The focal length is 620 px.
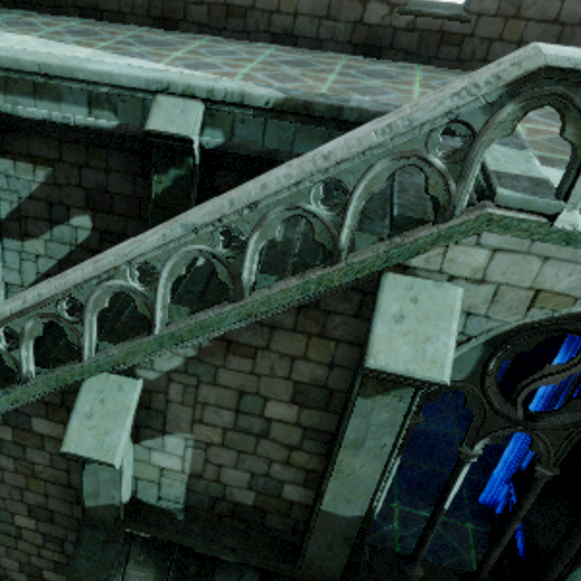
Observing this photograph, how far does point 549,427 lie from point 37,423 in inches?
251

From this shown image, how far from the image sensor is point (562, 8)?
10883 millimetres

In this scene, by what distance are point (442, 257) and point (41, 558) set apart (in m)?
8.29

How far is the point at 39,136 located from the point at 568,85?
22.1ft

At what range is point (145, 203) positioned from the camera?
9157 mm

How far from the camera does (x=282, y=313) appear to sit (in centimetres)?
688

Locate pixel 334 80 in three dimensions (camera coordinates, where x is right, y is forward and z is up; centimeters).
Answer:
(53, 952, 301)

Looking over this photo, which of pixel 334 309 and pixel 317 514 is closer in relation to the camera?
pixel 334 309

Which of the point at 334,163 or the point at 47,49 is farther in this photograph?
the point at 47,49

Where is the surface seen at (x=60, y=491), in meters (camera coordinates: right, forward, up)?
(-3.55, 8.81, -3.09)

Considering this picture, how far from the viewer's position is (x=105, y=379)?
750 centimetres

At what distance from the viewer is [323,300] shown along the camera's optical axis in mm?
6747

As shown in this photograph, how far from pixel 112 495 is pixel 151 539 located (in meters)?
0.96

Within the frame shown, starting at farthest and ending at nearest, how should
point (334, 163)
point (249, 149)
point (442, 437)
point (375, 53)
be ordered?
point (442, 437), point (375, 53), point (249, 149), point (334, 163)

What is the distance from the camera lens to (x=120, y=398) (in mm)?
7420

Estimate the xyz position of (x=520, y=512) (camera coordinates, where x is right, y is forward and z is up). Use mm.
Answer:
(2643, 7827, -2680)

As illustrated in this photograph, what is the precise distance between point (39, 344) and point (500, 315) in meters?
6.01

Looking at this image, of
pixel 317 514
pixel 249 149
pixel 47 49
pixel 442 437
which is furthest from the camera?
pixel 442 437

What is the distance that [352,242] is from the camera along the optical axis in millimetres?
6670

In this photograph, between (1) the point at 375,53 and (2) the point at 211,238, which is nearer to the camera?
(2) the point at 211,238

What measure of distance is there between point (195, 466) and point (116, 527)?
161 centimetres

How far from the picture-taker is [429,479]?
1174cm

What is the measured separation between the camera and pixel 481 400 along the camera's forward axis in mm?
7141
